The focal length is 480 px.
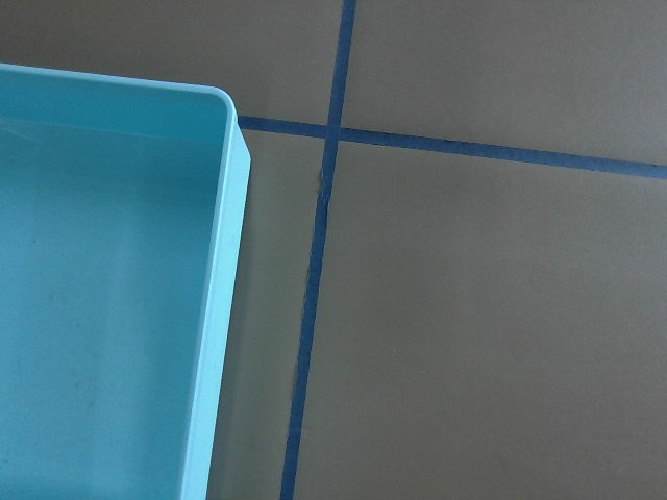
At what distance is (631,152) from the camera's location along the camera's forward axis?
1.236ft

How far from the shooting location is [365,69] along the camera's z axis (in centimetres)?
38.0

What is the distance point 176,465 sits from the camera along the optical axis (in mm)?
366

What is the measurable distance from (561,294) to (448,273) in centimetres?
8.8

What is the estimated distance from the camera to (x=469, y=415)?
1.212 ft

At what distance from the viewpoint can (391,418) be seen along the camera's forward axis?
1.213 feet

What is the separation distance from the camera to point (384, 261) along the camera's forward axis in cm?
37.4

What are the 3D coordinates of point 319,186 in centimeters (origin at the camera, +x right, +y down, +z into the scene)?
(-1.2, -4.8, 37.7)

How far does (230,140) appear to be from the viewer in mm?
271

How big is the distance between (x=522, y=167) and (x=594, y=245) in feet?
0.270

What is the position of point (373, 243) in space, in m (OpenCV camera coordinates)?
(0.030, -0.004, 0.375)

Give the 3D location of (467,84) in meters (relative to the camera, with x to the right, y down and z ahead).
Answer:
(0.104, -0.129, 0.379)

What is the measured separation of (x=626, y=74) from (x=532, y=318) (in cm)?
20.7

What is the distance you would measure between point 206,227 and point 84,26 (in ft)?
0.621

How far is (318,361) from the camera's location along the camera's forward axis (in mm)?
372

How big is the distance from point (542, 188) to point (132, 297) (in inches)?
12.93

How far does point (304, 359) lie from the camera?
0.372m

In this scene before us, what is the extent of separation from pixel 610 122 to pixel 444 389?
246 mm
